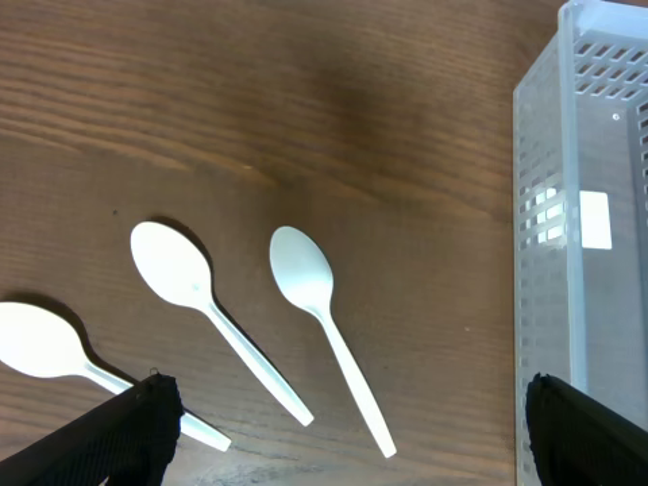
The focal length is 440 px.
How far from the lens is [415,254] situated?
0.315 metres

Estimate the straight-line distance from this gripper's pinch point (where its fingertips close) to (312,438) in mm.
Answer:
214

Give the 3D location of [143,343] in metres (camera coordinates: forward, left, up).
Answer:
(0.291, 0.117, -0.065)

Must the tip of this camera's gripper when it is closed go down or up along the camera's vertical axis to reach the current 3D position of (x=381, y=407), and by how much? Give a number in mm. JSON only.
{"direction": "down", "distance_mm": 77}

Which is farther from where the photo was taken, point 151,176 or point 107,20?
point 107,20

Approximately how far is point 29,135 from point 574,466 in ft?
1.186

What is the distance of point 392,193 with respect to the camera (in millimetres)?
323

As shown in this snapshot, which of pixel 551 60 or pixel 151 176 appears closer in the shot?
pixel 551 60

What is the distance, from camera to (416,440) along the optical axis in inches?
11.45

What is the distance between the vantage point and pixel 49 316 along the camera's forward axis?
0.281 meters

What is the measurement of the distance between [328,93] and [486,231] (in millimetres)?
159

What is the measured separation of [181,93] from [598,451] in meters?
0.331

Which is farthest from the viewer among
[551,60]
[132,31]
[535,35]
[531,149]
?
[535,35]

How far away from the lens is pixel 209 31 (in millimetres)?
338

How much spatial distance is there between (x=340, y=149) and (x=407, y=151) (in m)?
0.050

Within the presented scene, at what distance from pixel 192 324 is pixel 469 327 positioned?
0.191m

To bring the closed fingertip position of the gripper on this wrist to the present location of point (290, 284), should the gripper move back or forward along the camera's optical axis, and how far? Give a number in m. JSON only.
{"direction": "forward", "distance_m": 0.205}

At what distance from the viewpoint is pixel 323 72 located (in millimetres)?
338

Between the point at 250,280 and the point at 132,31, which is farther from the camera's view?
the point at 132,31

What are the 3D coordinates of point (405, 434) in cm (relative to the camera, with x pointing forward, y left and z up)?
(29.1, -5.5, -12.9)

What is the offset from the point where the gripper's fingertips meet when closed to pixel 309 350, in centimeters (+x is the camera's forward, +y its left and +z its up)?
(20.2, 1.4, -3.9)

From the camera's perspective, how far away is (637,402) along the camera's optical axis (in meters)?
0.302

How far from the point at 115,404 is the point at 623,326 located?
35.2 cm

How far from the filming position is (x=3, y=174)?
306 mm

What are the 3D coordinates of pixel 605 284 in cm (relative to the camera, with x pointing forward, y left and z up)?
(31.8, -21.3, -3.1)

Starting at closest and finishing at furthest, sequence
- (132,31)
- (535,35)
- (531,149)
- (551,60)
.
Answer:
(551,60)
(531,149)
(132,31)
(535,35)

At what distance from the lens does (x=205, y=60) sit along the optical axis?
33.3cm
